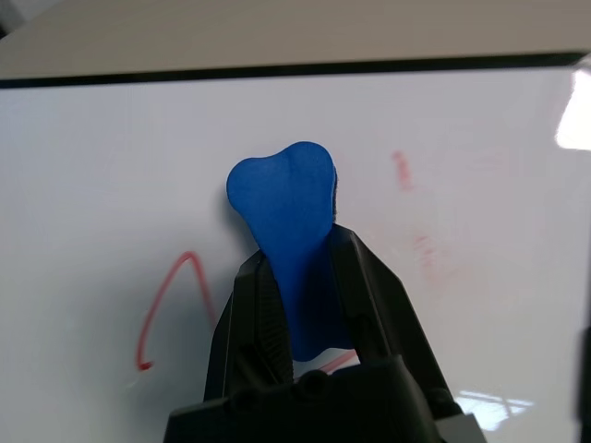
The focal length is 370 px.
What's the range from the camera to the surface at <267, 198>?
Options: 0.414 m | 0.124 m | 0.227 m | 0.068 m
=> 0.124 m
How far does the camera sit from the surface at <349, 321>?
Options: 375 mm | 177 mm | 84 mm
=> 84 mm
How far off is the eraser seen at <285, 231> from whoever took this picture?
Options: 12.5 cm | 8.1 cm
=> 12.5 cm
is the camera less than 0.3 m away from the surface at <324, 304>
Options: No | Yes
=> Yes
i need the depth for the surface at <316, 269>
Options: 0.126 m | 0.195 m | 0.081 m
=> 0.126 m
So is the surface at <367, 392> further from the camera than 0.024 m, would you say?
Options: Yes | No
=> Yes
